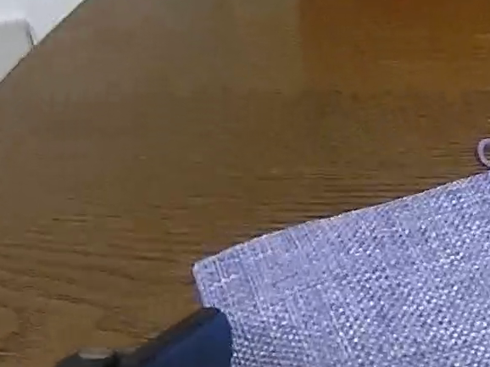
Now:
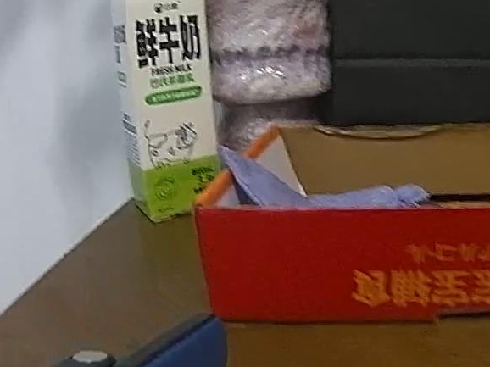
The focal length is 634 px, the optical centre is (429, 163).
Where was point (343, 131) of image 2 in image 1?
out of view
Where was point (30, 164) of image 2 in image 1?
out of view
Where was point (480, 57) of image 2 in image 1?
out of view
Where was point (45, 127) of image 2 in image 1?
out of view
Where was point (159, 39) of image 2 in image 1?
out of view
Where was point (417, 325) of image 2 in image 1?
out of view
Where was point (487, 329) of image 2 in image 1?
out of view
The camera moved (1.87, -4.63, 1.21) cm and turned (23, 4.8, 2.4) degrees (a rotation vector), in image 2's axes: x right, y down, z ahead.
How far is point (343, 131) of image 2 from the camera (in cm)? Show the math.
Same point in image 1: out of view, so can't triangulate
Estimated depth ≈ 54.2 cm
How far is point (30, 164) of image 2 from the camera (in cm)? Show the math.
Same point in image 1: out of view, so can't triangulate
Estimated depth ≈ 66.2 cm
